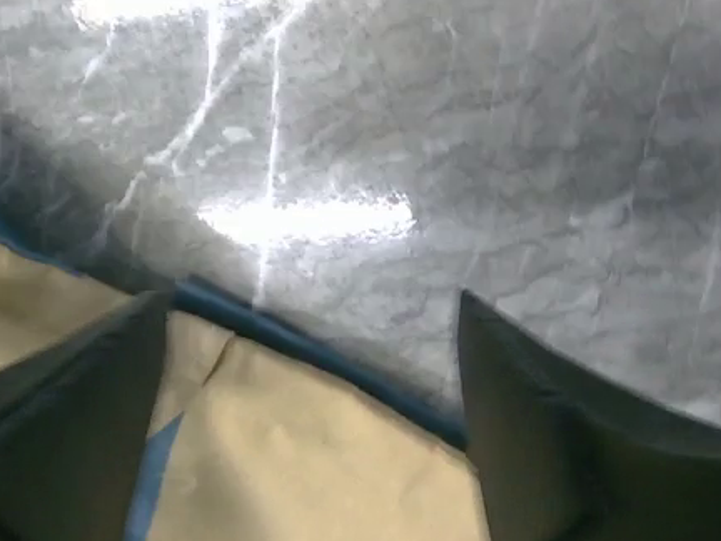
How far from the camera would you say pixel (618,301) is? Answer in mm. 185 mm
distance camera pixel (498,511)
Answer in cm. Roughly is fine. 11 cm
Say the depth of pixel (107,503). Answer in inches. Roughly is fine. 4 in
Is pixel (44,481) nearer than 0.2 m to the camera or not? yes
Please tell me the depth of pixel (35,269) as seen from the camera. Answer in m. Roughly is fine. 0.21 m
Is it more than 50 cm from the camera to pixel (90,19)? no
